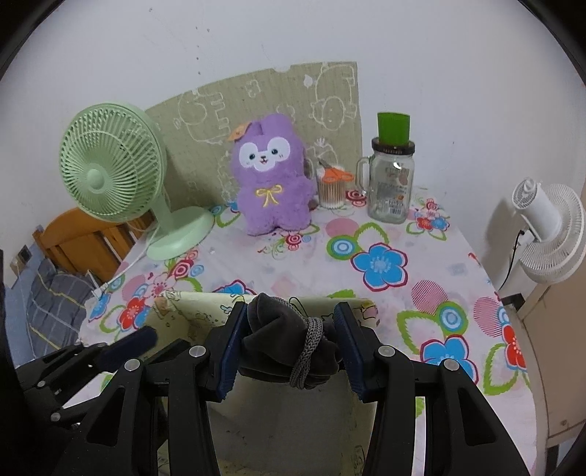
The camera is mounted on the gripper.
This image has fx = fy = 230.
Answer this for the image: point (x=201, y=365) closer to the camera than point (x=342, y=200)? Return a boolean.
True
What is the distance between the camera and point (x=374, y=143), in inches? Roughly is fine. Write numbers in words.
Twelve inches.
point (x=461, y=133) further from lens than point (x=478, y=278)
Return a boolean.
True
